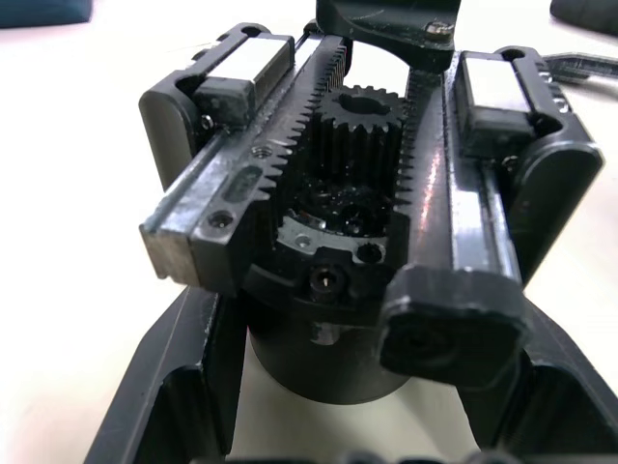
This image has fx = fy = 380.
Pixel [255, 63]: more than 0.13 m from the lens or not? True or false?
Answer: False.
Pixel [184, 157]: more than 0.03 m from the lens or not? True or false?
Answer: True.
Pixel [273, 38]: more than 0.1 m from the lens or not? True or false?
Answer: False.
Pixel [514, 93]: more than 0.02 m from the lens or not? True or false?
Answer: True.
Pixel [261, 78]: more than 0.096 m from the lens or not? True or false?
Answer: False.
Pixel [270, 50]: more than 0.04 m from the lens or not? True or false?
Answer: True.
